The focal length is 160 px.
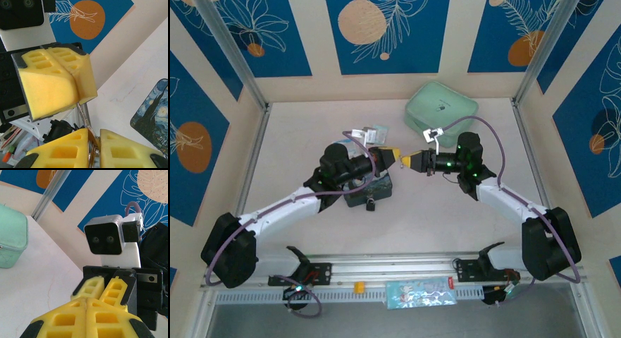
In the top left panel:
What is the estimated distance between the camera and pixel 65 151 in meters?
0.074

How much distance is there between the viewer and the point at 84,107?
736 mm

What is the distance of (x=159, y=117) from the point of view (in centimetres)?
28.1

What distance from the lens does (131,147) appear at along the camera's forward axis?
7.0cm

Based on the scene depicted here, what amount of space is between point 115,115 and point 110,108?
5.4cm

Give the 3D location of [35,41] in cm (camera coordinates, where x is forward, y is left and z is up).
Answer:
(15.4, 4.8, 4.2)

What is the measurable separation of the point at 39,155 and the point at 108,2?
70.5 centimetres

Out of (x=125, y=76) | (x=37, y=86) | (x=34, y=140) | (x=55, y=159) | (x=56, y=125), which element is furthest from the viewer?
(x=34, y=140)

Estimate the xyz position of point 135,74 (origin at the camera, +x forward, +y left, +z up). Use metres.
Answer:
(0.562, -0.191, 0.035)

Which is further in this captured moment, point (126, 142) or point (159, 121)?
point (159, 121)

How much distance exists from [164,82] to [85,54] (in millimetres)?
269

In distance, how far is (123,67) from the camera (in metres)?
0.669

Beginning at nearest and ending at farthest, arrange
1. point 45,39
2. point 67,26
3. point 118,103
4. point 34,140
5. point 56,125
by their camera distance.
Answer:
point 45,39
point 56,125
point 118,103
point 67,26
point 34,140

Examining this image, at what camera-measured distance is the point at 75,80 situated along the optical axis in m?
0.083

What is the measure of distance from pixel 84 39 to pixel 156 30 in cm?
31.3

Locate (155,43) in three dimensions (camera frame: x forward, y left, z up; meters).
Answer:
(0.576, -0.277, 0.156)

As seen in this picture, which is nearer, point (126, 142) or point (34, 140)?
point (126, 142)

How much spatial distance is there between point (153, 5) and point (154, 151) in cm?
76.7

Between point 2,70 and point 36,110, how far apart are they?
67mm

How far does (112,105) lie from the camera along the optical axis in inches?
22.11

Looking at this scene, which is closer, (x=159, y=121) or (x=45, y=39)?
(x=45, y=39)

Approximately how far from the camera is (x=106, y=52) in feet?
2.393

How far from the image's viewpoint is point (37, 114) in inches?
3.68
